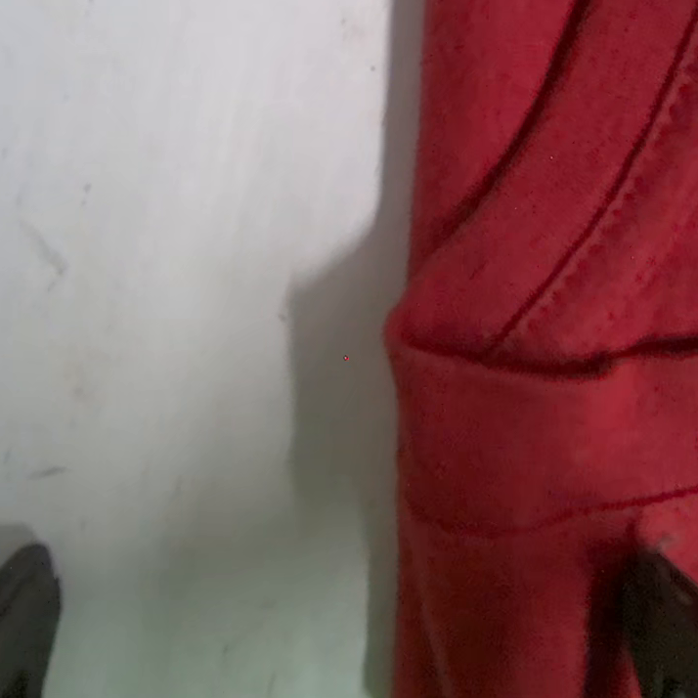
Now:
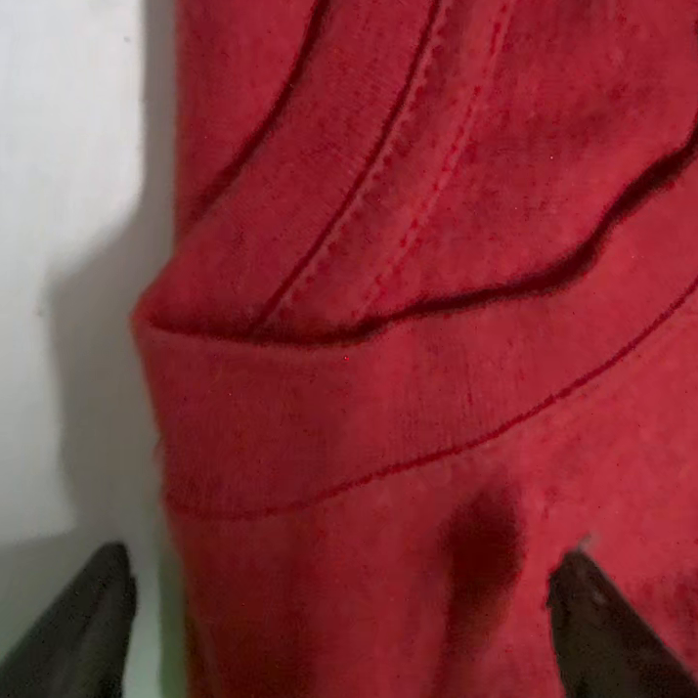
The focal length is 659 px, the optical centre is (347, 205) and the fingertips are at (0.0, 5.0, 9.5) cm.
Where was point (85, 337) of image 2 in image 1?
[319, 343]
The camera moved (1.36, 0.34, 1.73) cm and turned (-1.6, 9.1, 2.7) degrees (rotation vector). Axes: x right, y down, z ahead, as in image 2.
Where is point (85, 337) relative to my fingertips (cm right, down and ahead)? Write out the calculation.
Match in image 1: (319, 343)
Lens distortion: small
Without the rotation = (319, 343) rotated by (1.6, -9.1, -2.7) degrees = (219, 330)
Parallax in x = 219 - 85 = 134 px
Pixels from centre = 219 - 347 = -128 px
Depth = (focal length · move right - pixels from centre · move ahead) / parallax = (659 · 1.36 - (-128) · 1.73) / 134 = (896.24 - (-221.44)) / 134 = 1117.68 / 134 = 8.3 cm
Right of the camera = (x - centre x) · depth / focal length = (85 - 347) · 8.3 / 659 = -3.3 cm
Down from the camera = (y - centre y) · depth / focal length = (337 - 205) · 8.3 / 659 = 1.7 cm
From the fingertips = (right, down, depth) - fingertips = (-3.3, 1.7, 8.3) - (0.0, 5.0, 9.5) = (-3.3, -3.3, -1.2) cm
Between the fingers? no
